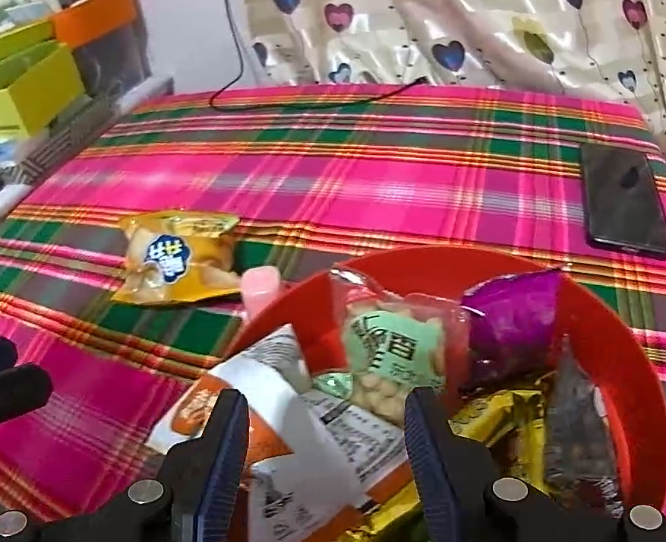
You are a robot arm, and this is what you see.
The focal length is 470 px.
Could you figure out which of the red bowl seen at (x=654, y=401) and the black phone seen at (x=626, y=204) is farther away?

The black phone

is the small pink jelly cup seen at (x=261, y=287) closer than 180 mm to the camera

Nope

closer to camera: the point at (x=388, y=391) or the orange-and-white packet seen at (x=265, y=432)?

The orange-and-white packet seen at (x=265, y=432)

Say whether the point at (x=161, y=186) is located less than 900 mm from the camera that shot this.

Yep

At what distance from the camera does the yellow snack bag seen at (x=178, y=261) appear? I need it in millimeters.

307 mm

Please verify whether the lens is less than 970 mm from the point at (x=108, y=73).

Yep

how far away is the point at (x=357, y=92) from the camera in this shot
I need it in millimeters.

596 mm

